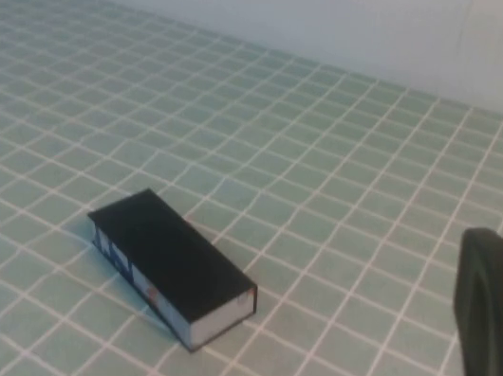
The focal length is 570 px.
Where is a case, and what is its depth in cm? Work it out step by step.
Position in the image: (171, 264)
Edges: (139, 292), (202, 236)
Size in the image = √((202 − 139)² + (292 − 236)²) = 84 px
Real size ≈ 7.4 cm
Distance = focal length × real size / size in the image = 570 × 7.4 / 84 = 50.2 cm
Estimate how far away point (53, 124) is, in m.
0.751
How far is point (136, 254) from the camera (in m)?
0.520
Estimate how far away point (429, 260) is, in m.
0.593
